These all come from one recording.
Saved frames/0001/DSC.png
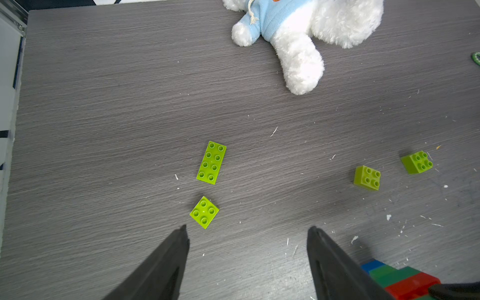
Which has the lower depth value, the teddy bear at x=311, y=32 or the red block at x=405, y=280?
Should be the red block.

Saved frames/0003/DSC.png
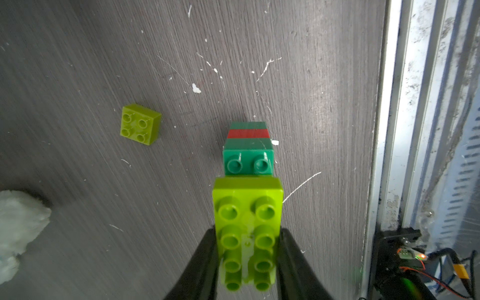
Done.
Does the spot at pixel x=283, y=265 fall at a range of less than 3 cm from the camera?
No

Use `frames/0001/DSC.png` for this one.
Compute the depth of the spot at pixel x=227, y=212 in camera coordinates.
About 27.0 cm from the camera.

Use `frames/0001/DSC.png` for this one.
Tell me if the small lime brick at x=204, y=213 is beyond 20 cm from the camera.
Yes

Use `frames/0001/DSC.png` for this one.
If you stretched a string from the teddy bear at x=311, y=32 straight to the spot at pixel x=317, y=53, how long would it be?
The distance is about 6.0 cm.

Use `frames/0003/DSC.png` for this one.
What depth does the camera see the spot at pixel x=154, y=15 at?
15.7 cm, roughly.

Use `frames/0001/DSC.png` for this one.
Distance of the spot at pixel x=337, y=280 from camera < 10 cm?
Yes

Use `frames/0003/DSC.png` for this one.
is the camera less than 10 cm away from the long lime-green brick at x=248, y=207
Yes

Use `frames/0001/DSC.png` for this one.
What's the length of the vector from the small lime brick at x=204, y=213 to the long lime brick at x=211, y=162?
7.3 cm

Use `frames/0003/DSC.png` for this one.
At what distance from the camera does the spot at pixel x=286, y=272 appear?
Approximately 6.5 cm.

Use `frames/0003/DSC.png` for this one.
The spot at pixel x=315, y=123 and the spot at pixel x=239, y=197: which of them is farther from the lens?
The more distant is the spot at pixel x=315, y=123.

